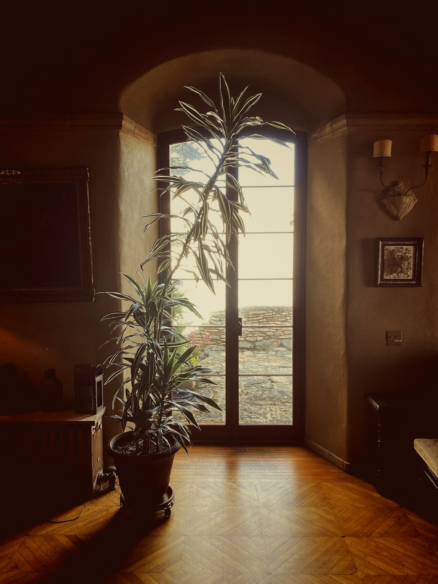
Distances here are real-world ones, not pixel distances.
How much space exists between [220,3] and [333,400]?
10.8 ft

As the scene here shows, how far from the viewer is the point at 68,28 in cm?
277

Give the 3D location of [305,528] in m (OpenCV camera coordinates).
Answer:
(0.55, 1.50, 2.30)

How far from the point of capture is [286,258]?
135 inches

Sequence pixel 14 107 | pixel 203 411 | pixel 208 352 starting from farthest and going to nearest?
pixel 208 352 → pixel 14 107 → pixel 203 411

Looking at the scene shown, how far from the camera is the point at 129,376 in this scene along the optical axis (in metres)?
2.98

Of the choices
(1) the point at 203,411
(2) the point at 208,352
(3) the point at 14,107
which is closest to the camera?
(1) the point at 203,411

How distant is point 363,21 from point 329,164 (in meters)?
1.04

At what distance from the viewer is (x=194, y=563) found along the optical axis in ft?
6.65

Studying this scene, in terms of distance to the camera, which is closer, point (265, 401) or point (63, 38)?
point (63, 38)

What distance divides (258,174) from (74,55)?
68.6 inches

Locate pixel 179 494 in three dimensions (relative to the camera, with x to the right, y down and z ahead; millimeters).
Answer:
(-294, 1490, 2674)

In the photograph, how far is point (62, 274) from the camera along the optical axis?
2883 millimetres

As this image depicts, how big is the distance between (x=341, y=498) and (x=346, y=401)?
708mm

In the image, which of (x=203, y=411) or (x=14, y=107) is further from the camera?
(x=14, y=107)

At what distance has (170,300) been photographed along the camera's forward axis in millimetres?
2387

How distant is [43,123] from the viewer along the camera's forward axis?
2.80 metres

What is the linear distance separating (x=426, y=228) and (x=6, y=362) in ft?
11.6

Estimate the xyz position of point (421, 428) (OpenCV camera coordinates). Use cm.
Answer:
(144, 97, 258)

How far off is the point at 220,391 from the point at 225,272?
1.15 m

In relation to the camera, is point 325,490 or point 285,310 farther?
point 285,310

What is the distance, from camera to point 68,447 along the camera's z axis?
2.58 m

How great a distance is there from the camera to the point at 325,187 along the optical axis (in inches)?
123
